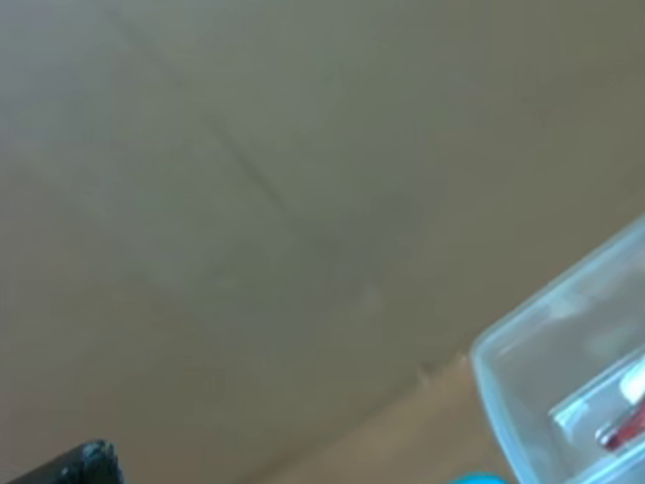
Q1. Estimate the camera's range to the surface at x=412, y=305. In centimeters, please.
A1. Somewhere near 69.8 centimeters.

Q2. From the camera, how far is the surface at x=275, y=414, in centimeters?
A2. 77.1 centimeters from the camera.

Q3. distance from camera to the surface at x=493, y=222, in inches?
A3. I'd estimate 25.6 inches.

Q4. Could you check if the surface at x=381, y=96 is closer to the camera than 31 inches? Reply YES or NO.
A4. YES

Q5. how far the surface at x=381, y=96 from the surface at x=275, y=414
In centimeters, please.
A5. Close to 37.9 centimeters.

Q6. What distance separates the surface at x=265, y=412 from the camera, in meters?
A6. Estimated at 0.770 meters.

